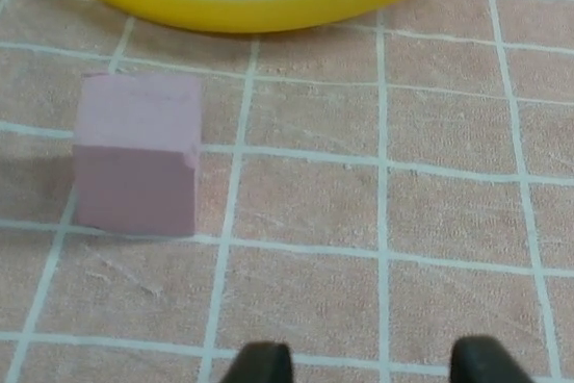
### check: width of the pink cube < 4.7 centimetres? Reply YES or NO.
YES

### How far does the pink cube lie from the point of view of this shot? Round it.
roughly 27 centimetres

